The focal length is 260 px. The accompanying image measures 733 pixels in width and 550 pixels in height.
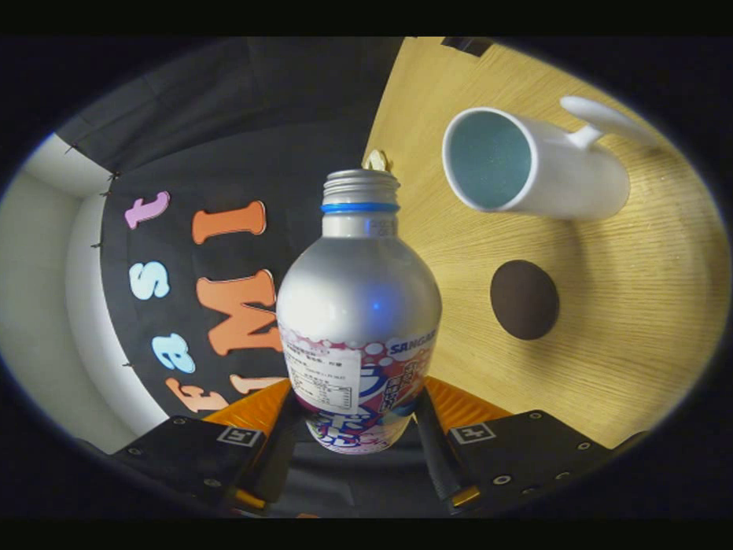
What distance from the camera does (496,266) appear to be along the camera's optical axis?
0.209 m

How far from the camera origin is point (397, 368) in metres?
0.082

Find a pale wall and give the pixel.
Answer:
[35,286]

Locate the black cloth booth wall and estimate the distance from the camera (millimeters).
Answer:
[232,152], 665 millimeters

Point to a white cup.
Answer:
(531, 164)

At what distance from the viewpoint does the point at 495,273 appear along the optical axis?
0.210 m

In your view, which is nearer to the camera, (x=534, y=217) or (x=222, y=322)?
(x=534, y=217)

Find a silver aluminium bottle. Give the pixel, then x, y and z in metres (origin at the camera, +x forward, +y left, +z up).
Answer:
(358, 309), at (0.074, 0.002, -0.011)

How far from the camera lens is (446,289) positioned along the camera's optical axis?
1.033 ft

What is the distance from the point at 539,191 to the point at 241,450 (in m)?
0.144

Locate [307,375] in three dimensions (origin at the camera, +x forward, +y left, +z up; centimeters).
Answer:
(8.6, 2.1, -4.2)

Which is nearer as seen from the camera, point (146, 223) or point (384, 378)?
point (384, 378)

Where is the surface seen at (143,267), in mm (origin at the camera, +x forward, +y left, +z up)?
(629, 746, 45)

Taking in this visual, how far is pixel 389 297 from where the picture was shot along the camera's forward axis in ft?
0.251

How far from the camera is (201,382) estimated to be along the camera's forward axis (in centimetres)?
69.1

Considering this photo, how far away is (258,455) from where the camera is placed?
0.057 metres

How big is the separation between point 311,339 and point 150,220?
92.3 centimetres

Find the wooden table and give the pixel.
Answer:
[634, 309]

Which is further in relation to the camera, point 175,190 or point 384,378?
point 175,190

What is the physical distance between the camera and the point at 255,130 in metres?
0.669

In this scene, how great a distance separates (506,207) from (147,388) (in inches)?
47.00

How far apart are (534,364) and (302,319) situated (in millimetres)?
195

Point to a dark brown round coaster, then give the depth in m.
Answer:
[524, 299], 0.176 m
